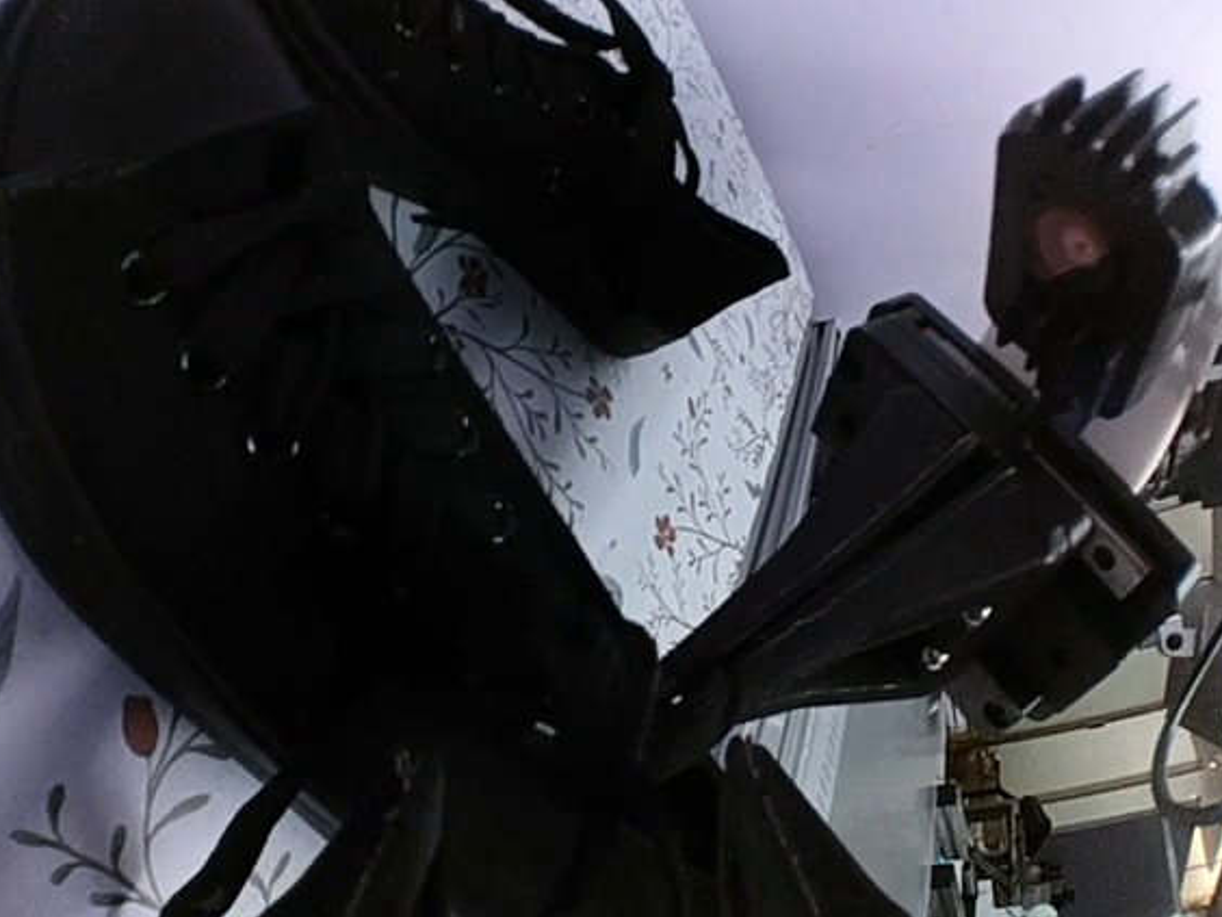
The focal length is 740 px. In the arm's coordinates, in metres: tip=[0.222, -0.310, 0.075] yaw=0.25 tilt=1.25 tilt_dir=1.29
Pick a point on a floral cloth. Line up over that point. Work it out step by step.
Floral cloth: pixel (61, 798)
Spot straight below the gripper: (281, 760)
Gap right in the image ≈ -0.046 m
Gap up in the image ≈ -0.014 m
Image right, in the arm's axes = (cos(yaw), sin(yaw)) = (cos(0.25), sin(0.25)) = (0.969, 0.247)
Image up, in the arm's axes = (-sin(yaw), cos(yaw)) = (-0.247, 0.969)
Move = gap right × image right + gap up × image up = -0.046 × (0.969, 0.247) + (-0.014) × (-0.247, 0.969) = (-0.041, -0.025) m
Goal = tip + move = (0.222, -0.310) + (-0.041, -0.025) = (0.181, -0.335) m
Distance to move = √((-0.041)² + (-0.025)²) = 0.048 m
Already lined up (within 0.02 m)? 0.048 ≥ 0.02, so no
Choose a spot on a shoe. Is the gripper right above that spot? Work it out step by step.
Shoe: pixel (230, 434)
Spot straight below the gripper: (281, 760)
Gap right in the image ≈ -0.042 m
Gap up in the image ≈ 0.047 m
Image right, in the arm's axes = (cos(yaw), sin(yaw)) = (cos(0.25), sin(0.25)) = (0.969, 0.247)
Image up, in the arm's axes = (-sin(yaw), cos(yaw)) = (-0.247, 0.969)
Move = gap right × image right + gap up × image up = -0.042 × (0.969, 0.247) + 0.047 × (-0.247, 0.969) = (-0.052, 0.035) m
Goal = tip + move = (0.222, -0.310) + (-0.052, 0.035) = (0.170, -0.275) m
Distance to move = √((-0.052)² + 0.035²) = 0.063 m
Lined up (within 0.02 m)? 0.063 ≥ 0.02, so no
